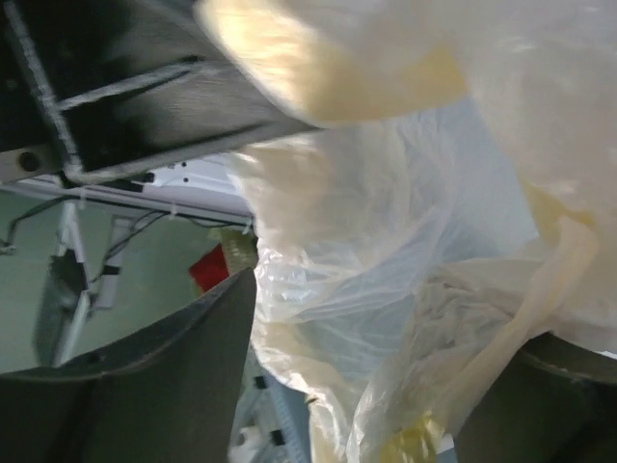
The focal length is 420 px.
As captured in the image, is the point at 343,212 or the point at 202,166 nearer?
the point at 343,212

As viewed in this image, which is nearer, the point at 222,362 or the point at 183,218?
the point at 222,362

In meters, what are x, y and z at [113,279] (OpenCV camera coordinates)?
(-0.382, 0.094, 0.851)

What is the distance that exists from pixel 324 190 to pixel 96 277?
0.827 m

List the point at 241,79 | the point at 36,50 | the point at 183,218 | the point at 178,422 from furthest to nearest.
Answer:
the point at 183,218 → the point at 36,50 → the point at 241,79 → the point at 178,422

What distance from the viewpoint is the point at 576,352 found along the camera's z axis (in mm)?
75

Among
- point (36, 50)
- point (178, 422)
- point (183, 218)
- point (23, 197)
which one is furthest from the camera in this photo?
point (183, 218)

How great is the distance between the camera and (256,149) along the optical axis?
12.2cm

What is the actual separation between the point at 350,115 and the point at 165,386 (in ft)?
0.230

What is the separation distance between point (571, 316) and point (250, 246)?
3.027 ft

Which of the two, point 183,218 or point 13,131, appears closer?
point 13,131

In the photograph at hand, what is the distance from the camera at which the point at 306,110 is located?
99mm

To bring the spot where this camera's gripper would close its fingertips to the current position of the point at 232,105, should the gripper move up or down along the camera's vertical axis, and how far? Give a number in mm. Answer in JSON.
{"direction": "up", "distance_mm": 49}

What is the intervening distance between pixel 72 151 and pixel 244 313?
0.230ft

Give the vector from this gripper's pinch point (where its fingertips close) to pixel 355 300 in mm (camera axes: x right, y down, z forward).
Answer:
(3, 4, -21)

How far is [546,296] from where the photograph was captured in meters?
0.084

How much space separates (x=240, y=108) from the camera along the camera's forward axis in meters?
0.107

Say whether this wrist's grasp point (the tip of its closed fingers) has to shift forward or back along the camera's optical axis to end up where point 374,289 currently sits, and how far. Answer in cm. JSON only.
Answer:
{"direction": "back", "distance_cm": 2.2}

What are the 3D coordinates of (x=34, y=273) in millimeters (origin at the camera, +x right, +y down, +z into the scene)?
(-593, 91, 951)

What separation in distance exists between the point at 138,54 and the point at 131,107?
16mm

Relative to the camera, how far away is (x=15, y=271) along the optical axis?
37.46 inches

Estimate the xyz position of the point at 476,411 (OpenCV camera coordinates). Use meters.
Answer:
(0.037, 0.040, 0.089)

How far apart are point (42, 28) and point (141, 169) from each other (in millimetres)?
49

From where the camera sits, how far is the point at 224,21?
95 millimetres

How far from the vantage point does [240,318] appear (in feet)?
0.405

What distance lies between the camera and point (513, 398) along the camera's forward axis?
0.071 metres

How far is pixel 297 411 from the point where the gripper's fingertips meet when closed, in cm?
67.5
